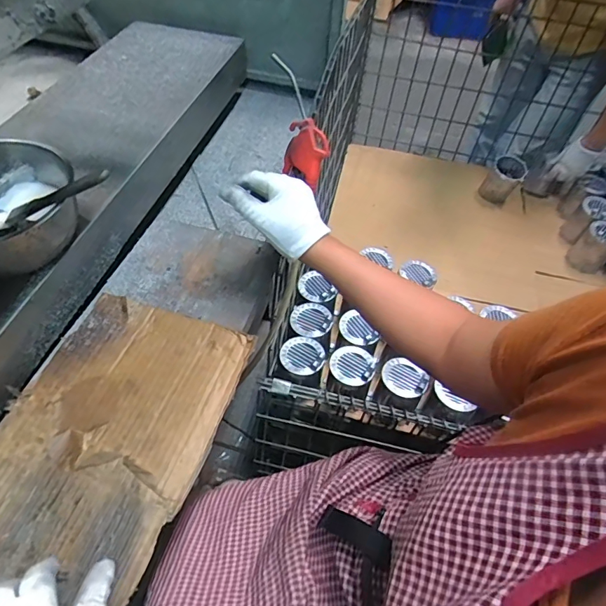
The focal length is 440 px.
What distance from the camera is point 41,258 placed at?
1.634 ft

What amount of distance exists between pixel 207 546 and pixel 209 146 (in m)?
0.722

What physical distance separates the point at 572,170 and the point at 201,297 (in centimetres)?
108.6

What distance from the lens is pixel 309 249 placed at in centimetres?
49.3

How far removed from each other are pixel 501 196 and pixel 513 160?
0.321 feet

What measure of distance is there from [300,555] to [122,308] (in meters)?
0.346

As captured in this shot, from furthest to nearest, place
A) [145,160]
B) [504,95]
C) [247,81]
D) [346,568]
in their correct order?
[504,95] > [247,81] > [145,160] > [346,568]

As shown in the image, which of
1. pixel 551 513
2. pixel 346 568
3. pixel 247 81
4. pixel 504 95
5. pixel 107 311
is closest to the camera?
pixel 551 513

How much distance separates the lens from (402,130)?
1.408 metres

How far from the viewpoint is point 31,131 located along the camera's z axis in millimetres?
688

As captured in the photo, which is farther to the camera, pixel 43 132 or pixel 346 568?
pixel 43 132

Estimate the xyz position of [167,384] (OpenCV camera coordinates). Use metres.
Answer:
(-0.148, 0.089, 0.481)

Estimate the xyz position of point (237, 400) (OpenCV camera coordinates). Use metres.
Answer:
(-0.195, 0.291, 1.298)

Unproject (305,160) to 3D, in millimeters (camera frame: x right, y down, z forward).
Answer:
(3, -183, 564)

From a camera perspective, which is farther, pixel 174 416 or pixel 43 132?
pixel 43 132

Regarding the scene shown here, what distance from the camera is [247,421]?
1282mm

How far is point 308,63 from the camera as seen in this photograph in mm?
1018

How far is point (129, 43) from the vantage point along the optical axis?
875mm

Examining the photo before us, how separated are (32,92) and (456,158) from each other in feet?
3.758

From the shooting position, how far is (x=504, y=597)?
231 millimetres

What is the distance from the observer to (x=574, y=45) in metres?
1.083

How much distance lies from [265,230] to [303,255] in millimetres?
52

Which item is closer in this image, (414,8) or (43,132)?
(43,132)
